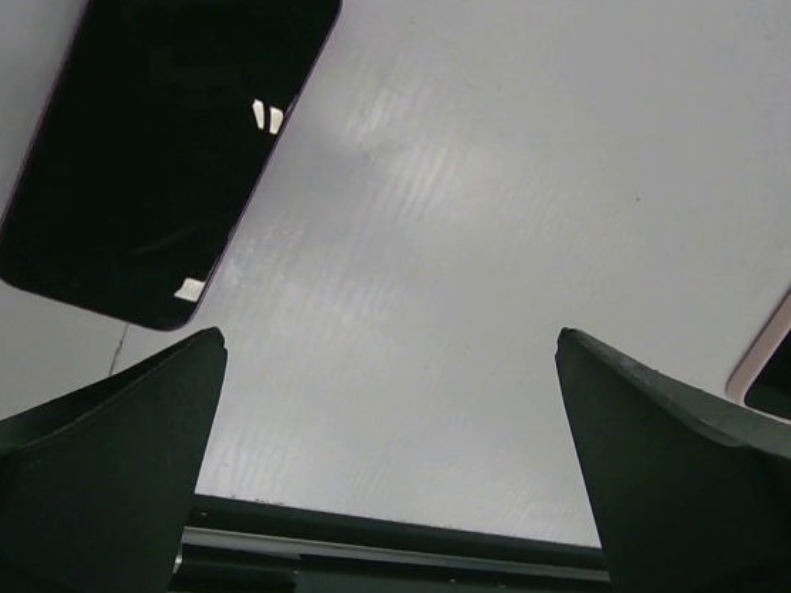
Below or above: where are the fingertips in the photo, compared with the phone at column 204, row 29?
The fingertips appear below the phone at column 204, row 29 in the photo.
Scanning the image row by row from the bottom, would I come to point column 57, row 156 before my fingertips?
No.
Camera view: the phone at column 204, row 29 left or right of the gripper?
Left, no doubt.
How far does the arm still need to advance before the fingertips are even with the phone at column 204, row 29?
The phone at column 204, row 29: 0.094 m.
